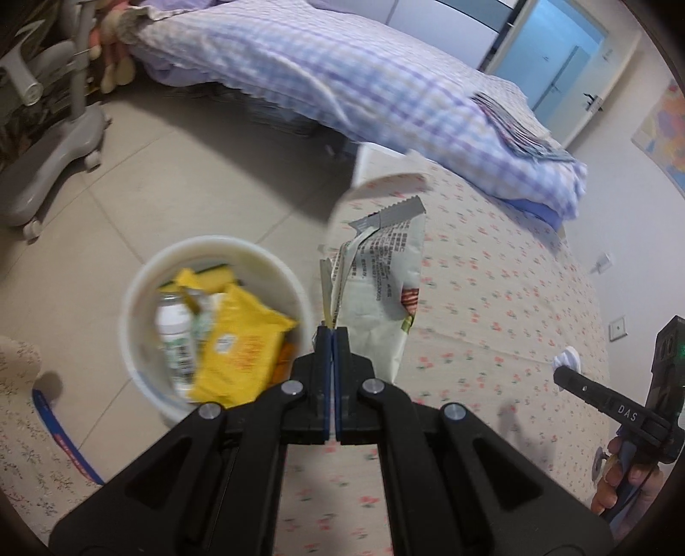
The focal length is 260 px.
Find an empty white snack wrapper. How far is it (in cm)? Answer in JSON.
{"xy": [379, 282], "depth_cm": 13.2}
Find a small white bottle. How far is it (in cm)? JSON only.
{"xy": [174, 329], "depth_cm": 20.7}
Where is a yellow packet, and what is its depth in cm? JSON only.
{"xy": [244, 347], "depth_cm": 22.0}
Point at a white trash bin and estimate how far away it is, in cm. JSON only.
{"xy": [141, 274], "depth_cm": 20.2}
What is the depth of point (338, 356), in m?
0.098
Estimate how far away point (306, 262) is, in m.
0.630
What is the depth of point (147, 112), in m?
0.750
